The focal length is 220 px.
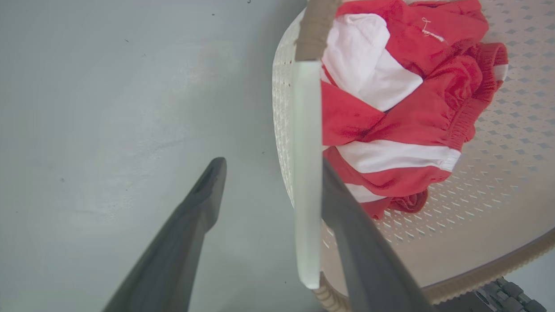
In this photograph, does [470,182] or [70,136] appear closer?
[70,136]

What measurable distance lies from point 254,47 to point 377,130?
15.2 cm

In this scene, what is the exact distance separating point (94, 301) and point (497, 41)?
606 mm

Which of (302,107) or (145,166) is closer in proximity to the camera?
(302,107)

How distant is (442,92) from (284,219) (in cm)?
24.0

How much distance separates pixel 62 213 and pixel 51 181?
41mm

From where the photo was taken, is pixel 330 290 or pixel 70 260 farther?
pixel 70 260

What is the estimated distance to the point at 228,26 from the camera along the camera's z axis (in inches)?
8.45

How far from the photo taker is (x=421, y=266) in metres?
0.191

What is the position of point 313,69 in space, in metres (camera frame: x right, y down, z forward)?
(0.015, -0.037, 0.093)

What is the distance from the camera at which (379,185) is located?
21.9 centimetres

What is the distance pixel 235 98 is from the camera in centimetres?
24.0

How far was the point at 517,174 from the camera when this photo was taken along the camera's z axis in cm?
24.2

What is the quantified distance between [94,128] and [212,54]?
0.497 ft

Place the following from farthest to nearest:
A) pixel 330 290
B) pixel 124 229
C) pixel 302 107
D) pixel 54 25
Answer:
pixel 124 229, pixel 54 25, pixel 330 290, pixel 302 107

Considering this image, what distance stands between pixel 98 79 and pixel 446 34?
35.7 centimetres

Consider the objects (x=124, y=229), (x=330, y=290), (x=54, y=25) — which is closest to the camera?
(x=330, y=290)

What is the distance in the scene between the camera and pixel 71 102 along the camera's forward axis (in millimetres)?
218

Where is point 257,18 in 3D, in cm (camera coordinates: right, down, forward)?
(-2.0, -14.1, 21.6)

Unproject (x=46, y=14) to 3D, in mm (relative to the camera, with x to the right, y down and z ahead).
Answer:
(-221, -136, 187)

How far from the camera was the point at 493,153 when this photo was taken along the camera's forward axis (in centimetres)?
26.6

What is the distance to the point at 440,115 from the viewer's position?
20.7 cm

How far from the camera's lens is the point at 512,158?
24.8 cm
